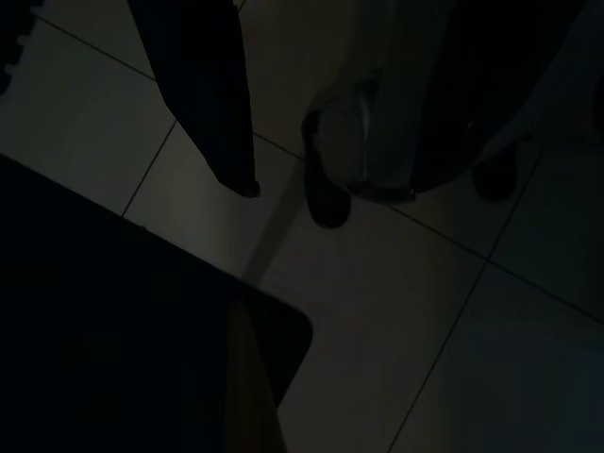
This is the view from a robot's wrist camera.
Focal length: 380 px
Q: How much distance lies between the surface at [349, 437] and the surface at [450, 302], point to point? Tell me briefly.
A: The straight-line distance between the surface at [349, 437] and the surface at [450, 302] is 27.8 centimeters.
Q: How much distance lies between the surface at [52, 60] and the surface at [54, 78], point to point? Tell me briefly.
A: The straight-line distance between the surface at [52, 60] and the surface at [54, 78] is 2.8 centimeters.
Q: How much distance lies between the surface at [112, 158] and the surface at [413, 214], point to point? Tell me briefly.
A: The straight-line distance between the surface at [112, 158] and the surface at [413, 214] is 49.4 centimeters.
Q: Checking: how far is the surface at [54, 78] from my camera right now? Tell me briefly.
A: The distance from the camera to the surface at [54, 78] is 59.4 centimeters.
